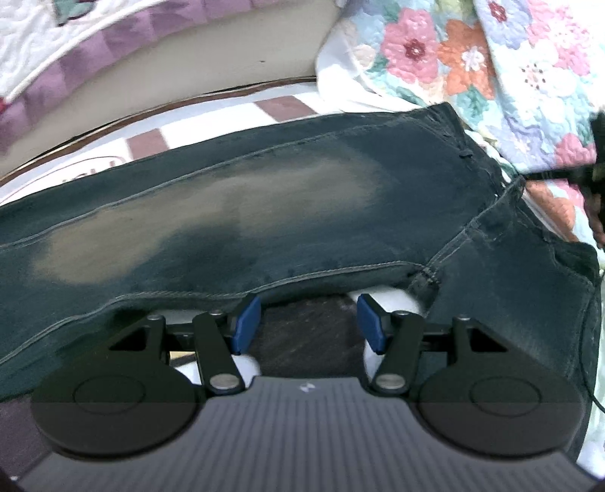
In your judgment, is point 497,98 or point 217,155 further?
point 497,98

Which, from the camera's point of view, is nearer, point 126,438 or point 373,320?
point 126,438

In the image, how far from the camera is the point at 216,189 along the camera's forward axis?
0.21 m

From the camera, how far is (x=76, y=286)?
5.59 inches

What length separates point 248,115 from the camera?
302mm

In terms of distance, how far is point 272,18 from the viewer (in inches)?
11.58

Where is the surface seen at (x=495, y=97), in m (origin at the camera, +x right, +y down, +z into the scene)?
(0.341, -0.255, 0.381)

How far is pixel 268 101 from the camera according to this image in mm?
329

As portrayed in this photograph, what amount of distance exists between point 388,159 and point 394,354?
238mm

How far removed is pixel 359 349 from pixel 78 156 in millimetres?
321

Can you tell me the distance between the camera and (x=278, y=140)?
0.26m

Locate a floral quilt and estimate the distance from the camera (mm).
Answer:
[473,57], 389 mm

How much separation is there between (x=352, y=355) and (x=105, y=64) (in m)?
0.36

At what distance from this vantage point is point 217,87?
337 mm

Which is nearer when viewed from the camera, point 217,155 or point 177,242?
point 177,242

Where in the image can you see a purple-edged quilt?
(76, 45)

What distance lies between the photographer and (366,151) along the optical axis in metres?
0.27

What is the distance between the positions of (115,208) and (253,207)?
0.368 ft

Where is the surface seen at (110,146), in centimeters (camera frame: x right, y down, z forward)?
(-20.7, -9.9, 23.8)
